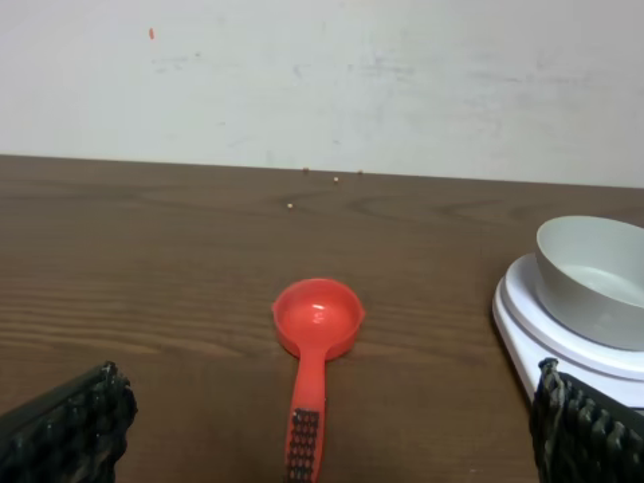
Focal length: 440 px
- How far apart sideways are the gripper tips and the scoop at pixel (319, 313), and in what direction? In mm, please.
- 12 mm left.
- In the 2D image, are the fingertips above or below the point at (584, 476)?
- Above.
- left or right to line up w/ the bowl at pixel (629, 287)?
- Right.
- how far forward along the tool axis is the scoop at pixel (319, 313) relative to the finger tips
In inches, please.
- Roughly 8.1 in.
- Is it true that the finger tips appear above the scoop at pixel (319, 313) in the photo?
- No.
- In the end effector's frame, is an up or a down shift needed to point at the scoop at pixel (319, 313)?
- Down.
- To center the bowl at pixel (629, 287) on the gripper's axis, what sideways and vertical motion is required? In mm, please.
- 236 mm right and 113 mm down.
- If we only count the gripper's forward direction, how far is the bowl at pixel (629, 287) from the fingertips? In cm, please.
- Roughly 22.5 cm.
